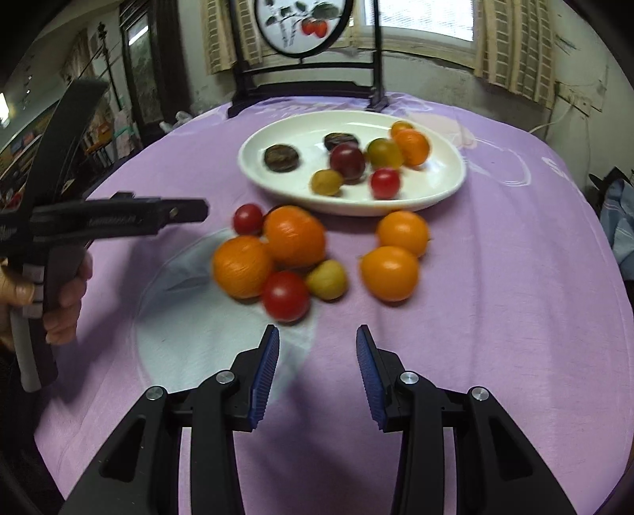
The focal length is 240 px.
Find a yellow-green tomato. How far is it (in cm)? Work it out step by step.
Pixel: (326, 279)
Endpoints: (312, 294), (345, 269)
Apparent span = √((345 − 312)² + (294 − 269)²) = 41 px
True span ≈ 2.6 cm
Depth = focal length × true span ÷ apparent span = 240 × 2.6 ÷ 41 = 15.2 cm
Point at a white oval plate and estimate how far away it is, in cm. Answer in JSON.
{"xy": [436, 185], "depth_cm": 22.4}
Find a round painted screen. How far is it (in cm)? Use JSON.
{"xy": [305, 84], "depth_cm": 43.6}
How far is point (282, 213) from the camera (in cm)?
14.6
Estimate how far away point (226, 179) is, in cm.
27.3
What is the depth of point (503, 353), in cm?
12.1
